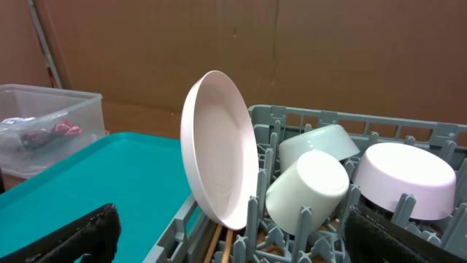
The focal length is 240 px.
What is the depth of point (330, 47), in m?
0.514
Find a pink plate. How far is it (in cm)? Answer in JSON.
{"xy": [220, 153], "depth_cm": 30.2}
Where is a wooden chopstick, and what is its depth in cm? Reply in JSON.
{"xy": [216, 236], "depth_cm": 27.2}
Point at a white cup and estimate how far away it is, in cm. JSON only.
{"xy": [311, 185], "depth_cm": 22.9}
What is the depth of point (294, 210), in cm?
25.1
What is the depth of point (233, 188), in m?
0.302
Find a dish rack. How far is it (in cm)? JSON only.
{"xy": [180, 247], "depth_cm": 20.4}
